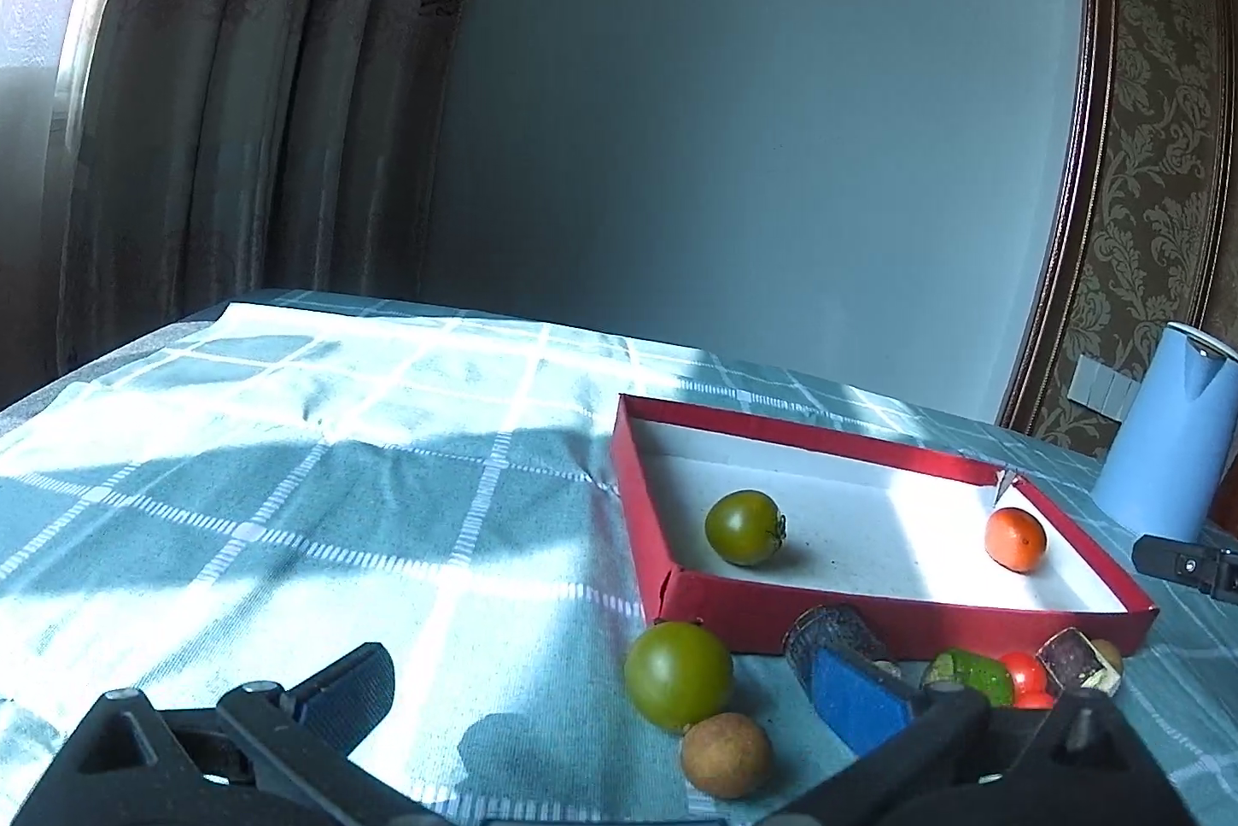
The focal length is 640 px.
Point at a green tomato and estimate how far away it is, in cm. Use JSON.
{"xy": [744, 527], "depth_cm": 27.9}
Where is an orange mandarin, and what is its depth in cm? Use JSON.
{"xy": [1016, 540], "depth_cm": 33.5}
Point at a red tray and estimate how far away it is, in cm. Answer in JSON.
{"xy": [737, 609], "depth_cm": 22.1}
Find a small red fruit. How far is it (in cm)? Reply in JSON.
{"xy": [1024, 679], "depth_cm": 21.8}
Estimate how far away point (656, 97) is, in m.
1.04
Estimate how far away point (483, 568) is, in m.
0.25
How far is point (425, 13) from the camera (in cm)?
97.1
